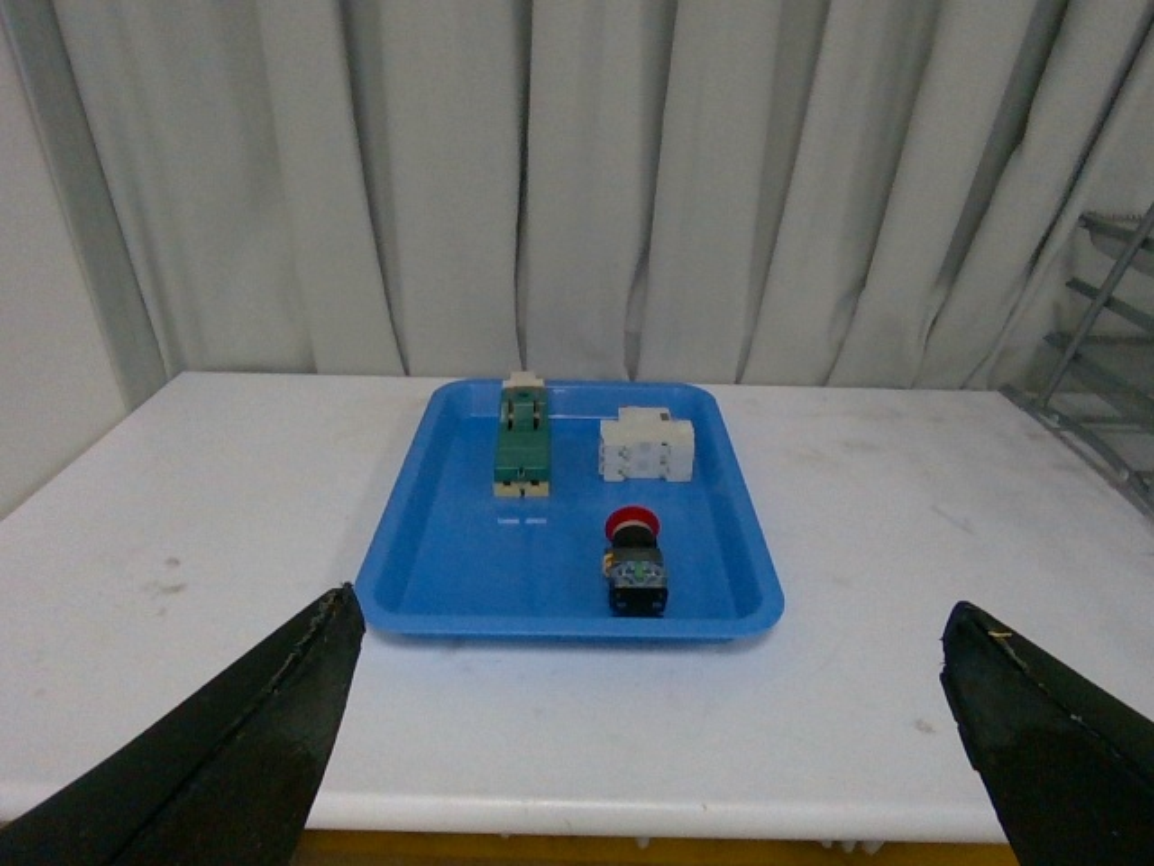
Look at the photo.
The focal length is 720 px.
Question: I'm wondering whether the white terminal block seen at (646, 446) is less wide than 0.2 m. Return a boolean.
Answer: true

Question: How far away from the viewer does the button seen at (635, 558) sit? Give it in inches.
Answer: 18.2 in

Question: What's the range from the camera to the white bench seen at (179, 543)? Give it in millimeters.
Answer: 518 mm

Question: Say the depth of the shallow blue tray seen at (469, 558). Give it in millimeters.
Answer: 510 mm

